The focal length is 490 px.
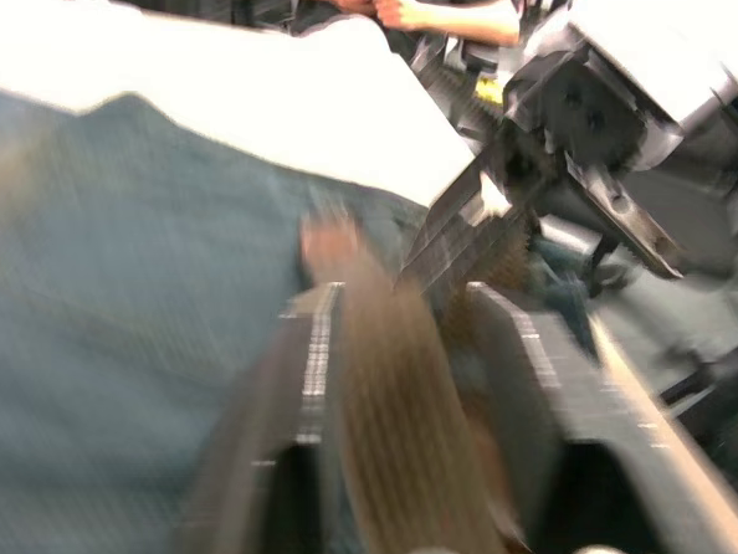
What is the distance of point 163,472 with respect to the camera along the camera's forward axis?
146 millimetres

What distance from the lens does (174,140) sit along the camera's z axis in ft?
1.014

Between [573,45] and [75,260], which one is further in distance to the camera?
[75,260]

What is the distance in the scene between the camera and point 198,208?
26.7cm

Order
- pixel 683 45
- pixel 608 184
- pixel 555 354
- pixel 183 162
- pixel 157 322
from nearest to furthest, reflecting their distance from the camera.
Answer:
1. pixel 555 354
2. pixel 683 45
3. pixel 608 184
4. pixel 157 322
5. pixel 183 162

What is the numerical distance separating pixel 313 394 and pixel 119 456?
113 millimetres

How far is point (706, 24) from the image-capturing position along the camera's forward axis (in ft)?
0.425

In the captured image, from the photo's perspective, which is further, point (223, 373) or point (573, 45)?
point (223, 373)

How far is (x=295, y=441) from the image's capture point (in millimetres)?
61

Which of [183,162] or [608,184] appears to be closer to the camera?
[608,184]

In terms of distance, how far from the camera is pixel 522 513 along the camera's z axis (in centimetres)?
7.2

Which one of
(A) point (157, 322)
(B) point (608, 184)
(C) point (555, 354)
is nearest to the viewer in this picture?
(C) point (555, 354)

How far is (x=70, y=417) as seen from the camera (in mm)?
155

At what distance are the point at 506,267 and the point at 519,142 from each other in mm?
45

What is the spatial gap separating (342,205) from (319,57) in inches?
12.46

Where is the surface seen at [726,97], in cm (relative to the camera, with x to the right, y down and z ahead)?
(9.8, -4.9, 13.3)

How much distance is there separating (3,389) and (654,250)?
0.710 feet

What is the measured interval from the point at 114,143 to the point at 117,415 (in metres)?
0.190

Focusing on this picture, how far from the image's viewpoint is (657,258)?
0.159 meters

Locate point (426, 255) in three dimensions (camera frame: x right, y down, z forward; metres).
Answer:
(0.022, -0.008, 0.184)

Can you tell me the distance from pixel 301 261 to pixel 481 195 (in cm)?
10.1

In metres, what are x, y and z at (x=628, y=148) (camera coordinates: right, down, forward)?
(0.078, -0.039, 0.147)

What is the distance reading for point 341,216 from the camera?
0.887 feet
